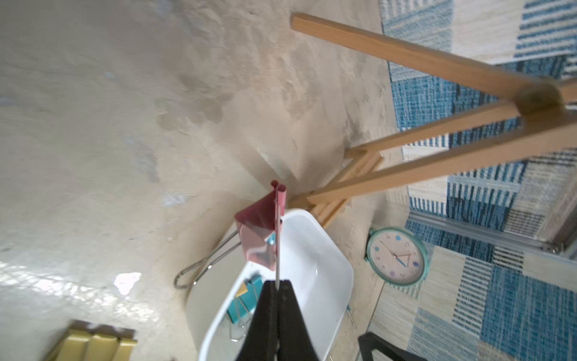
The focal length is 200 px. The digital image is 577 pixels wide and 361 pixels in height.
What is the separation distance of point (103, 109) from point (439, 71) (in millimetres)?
252

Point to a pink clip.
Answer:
(257, 231)

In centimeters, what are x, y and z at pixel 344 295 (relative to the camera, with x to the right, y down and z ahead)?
(10.3, 17.7, 31.8)

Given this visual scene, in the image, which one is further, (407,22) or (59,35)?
(407,22)

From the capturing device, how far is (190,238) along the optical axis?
192 millimetres

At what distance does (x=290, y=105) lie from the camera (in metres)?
0.25

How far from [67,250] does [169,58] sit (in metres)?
0.15

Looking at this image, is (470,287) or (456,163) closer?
(456,163)

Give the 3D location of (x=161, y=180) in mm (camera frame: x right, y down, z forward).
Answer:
(-97, 4, 168)

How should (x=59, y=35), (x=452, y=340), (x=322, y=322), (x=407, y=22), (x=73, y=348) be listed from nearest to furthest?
(x=59, y=35)
(x=73, y=348)
(x=322, y=322)
(x=407, y=22)
(x=452, y=340)

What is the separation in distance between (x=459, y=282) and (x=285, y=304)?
0.85m

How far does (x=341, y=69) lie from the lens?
319 mm

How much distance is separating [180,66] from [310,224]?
0.19 m

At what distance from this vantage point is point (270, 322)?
0.07 metres

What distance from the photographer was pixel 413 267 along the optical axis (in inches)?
17.48

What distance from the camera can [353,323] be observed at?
54.2cm

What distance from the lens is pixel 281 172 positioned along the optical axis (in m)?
0.26

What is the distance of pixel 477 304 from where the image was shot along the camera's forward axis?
0.59m
